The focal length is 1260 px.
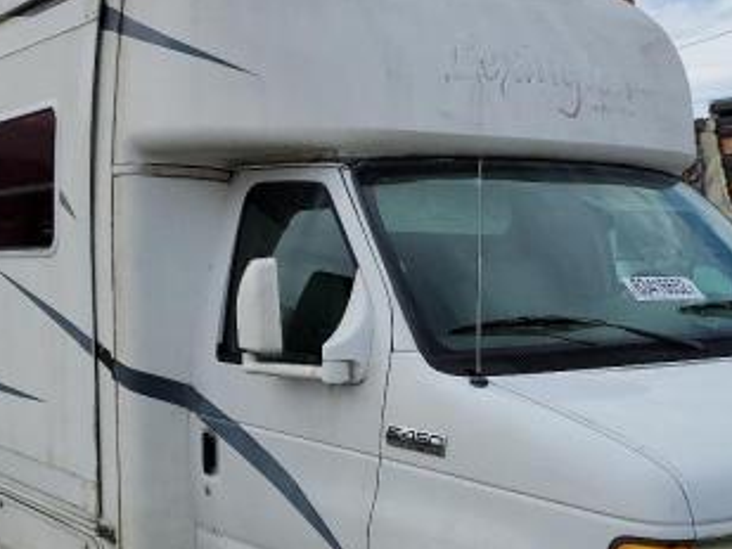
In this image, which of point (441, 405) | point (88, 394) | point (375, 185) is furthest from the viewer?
point (88, 394)

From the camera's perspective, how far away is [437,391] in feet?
11.2

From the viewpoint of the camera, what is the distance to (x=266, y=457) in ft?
13.6

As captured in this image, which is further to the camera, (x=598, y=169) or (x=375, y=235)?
(x=598, y=169)

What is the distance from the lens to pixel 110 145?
4.60m

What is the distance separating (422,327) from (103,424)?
1.62m

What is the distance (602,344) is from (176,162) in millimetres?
1718

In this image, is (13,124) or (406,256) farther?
(13,124)

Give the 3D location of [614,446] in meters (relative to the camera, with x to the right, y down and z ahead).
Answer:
(0.59, 0.41, 2.94)

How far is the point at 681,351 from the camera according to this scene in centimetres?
365

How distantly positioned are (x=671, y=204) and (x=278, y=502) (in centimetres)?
180

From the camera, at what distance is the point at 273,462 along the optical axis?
13.5 feet

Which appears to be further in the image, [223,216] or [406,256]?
[223,216]

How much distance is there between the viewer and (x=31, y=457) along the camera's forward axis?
5327mm

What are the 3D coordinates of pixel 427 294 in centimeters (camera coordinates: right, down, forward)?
(18, 6, 371)

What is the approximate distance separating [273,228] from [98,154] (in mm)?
799

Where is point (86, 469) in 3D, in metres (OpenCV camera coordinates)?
(-1.06, 0.75, 4.79)

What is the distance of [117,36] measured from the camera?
461 centimetres

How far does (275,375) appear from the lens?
398 cm

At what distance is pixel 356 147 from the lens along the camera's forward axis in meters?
4.11

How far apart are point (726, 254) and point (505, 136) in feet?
3.01

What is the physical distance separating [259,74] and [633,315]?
1.45 m

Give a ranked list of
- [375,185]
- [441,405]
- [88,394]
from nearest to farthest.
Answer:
[441,405] < [375,185] < [88,394]
